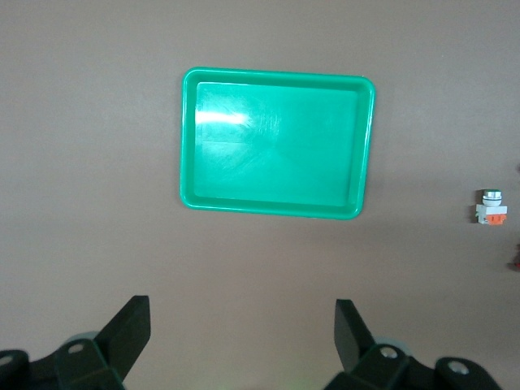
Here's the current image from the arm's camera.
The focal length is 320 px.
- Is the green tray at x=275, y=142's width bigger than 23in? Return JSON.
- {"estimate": false}
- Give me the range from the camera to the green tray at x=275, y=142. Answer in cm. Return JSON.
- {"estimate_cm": 59}
